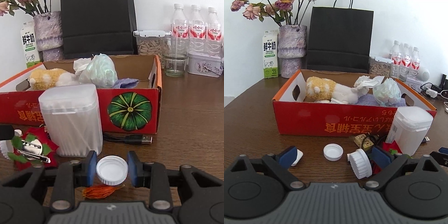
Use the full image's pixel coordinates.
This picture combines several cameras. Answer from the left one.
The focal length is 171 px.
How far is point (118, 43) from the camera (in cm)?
51.9
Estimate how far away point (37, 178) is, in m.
0.073
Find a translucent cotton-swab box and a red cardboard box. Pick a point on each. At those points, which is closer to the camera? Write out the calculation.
Translucent cotton-swab box: pixel (72, 118), depth ≈ 18.0 cm
Red cardboard box: pixel (134, 109), depth ≈ 22.3 cm
Depths: 18.0 < 22.3
Closer: translucent cotton-swab box
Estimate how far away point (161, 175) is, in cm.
8.0
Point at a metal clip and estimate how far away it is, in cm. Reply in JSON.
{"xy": [33, 148], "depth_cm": 18.2}
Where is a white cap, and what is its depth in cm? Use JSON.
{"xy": [111, 170], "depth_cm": 12.3}
